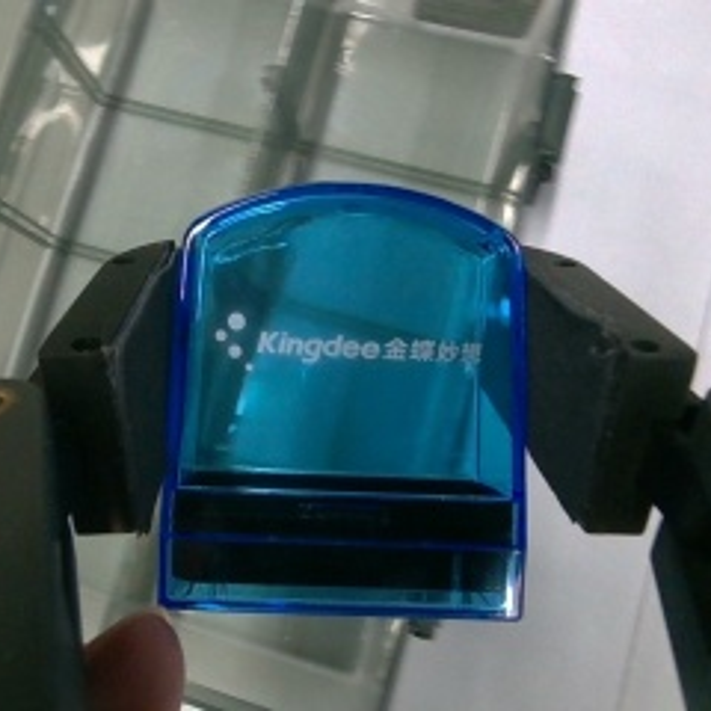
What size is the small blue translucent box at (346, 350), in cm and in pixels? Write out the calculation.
Real span ≈ 5.7 cm
Endpoints: (340, 611), (350, 184)
Apparent span = sqrt((350 - 340)^2 + (611 - 184)^2) = 427 px
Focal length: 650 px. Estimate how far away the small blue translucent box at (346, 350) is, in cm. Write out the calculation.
Distance = focal length * real span / apparent span = 650 * 5.7 / 427 = 8.7 cm
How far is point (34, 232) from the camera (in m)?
0.20
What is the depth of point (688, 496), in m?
0.07
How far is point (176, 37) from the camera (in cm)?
20.6
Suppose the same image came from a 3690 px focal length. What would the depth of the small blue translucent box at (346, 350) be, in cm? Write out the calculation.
Distance = focal length * real span / apparent span = 3690 * 5.7 / 427 = 49.3 cm
